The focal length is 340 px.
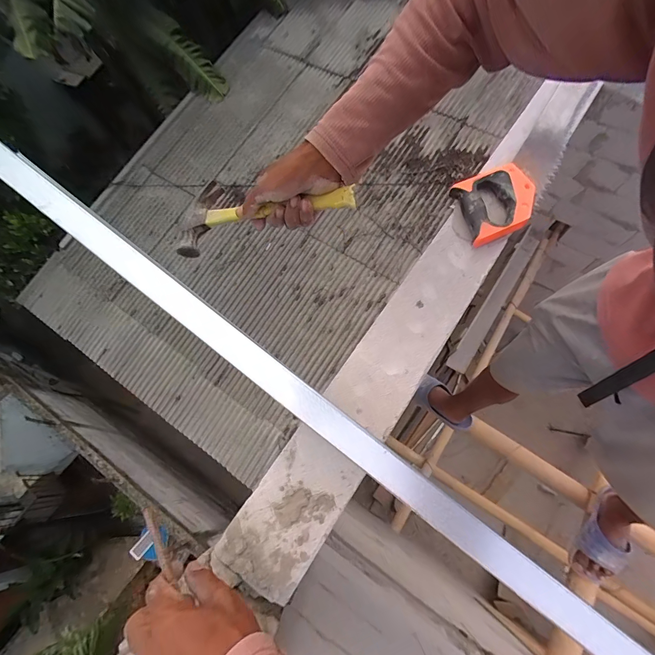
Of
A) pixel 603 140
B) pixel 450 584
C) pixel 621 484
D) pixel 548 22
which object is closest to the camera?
pixel 548 22

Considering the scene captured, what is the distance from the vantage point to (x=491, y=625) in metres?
1.577

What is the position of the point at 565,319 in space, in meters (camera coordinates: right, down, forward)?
(0.410, -0.013, 0.583)

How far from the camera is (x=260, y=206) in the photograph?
1.459 feet

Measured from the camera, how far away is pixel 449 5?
0.324 m

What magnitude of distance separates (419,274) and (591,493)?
1003mm

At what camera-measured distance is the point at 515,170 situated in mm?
558

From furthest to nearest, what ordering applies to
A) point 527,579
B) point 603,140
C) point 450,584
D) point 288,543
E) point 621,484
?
point 603,140
point 450,584
point 621,484
point 288,543
point 527,579

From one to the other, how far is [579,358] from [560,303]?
10.2 centimetres

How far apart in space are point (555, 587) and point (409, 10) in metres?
0.575

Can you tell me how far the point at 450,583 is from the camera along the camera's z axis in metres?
1.721

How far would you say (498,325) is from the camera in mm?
2552

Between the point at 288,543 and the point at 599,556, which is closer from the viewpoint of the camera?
the point at 288,543

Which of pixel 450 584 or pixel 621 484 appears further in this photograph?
pixel 450 584

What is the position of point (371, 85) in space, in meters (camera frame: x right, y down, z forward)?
(0.046, -0.253, 0.354)

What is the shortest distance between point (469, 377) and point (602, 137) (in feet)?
5.682

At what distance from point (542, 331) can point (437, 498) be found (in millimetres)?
435

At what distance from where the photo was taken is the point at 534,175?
1.884ft

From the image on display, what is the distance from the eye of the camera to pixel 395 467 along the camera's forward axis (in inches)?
13.38

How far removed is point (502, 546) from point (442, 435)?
2079 millimetres

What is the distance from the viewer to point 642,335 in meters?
0.467

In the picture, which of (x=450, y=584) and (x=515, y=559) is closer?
(x=515, y=559)

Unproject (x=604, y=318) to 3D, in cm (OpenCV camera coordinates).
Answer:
(42.3, -1.3, 51.7)
